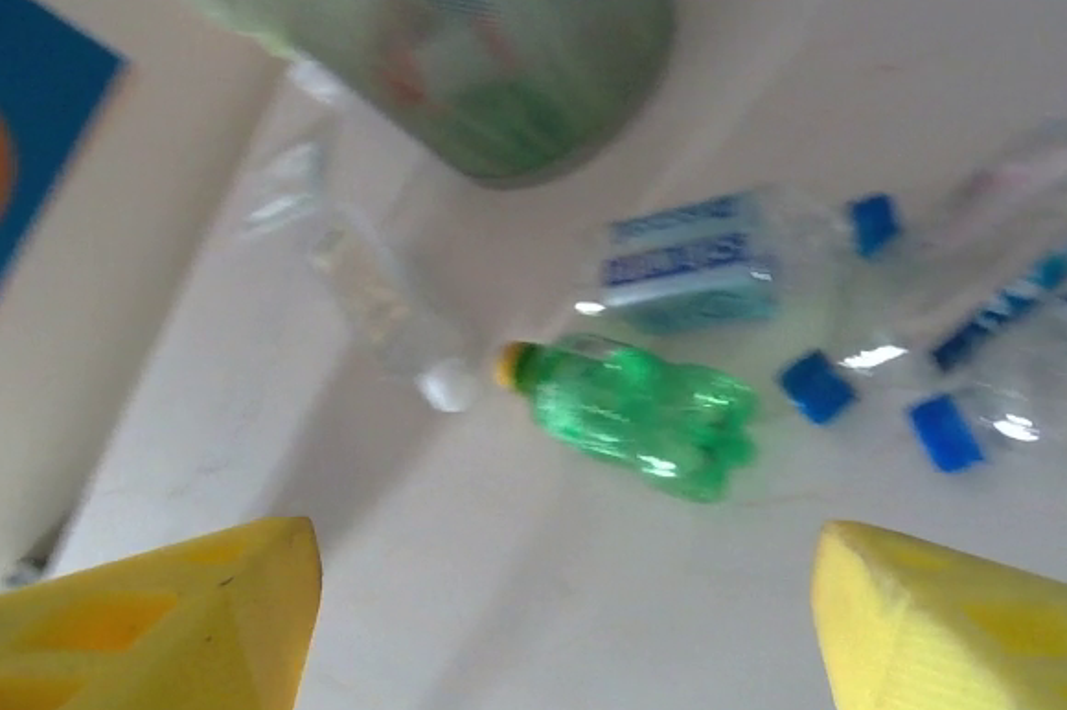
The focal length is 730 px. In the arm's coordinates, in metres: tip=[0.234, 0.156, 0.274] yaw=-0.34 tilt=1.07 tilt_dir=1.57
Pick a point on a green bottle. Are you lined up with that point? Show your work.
Green bottle: pixel (655, 416)
Where the gripper would land if lowered straight down: (899, 652)
Error right in the image ~ -0.077 m
Error up in the image ~ 0.097 m
Image right, in the arm's axes = (cos(yaw), sin(yaw)) = (cos(-0.34), sin(-0.34)) = (0.943, -0.333)
Image up, in the arm's axes = (-sin(yaw), cos(yaw)) = (0.333, 0.943)
Move = error right * image right + error up * image up = -0.077 * (0.943, -0.333) + 0.097 * (0.333, 0.943) = (-0.040, 0.117) m
New position = tip + move = (0.234, 0.156) + (-0.040, 0.117) = (0.194, 0.273) m
Distance to move = sqrt((-0.040)**2 + 0.117**2) = 0.124 m
Lined up (within 0.02 m)? 0.124 >= 0.02, so no
